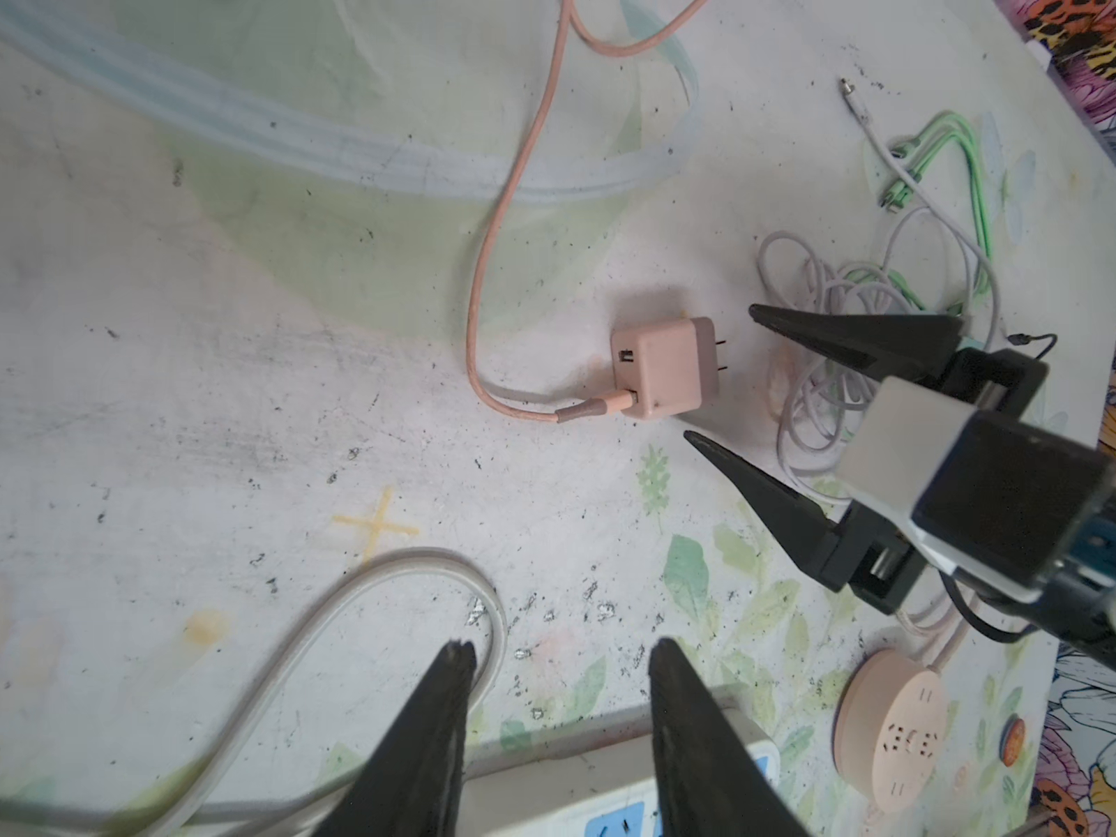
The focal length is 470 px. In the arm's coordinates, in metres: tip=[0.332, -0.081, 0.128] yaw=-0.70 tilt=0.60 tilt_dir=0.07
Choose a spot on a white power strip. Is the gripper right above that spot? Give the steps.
White power strip: at (589, 794)
Where the gripper would land: (432, 514)
Error right in the picture ≈ 0.064 m
Error up in the picture ≈ -0.126 m
Picture right, in the arm's axes = (cos(yaw), sin(yaw)) = (cos(-0.70), sin(-0.70)) = (0.765, -0.644)
Picture up, in the arm's axes = (-sin(yaw), cos(yaw)) = (0.644, 0.765)
Move = error right × picture right + error up × picture up = 0.064 × (0.765, -0.644) + (-0.126) × (0.644, 0.765) = (-0.032, -0.138) m
New position = tip + move = (0.332, -0.081) + (-0.032, -0.138) = (0.300, -0.219) m
Distance to move = √((-0.032)² + (-0.138)²) = 0.142 m
Lined up (within 0.02 m)? 0.142 ≥ 0.02, so no
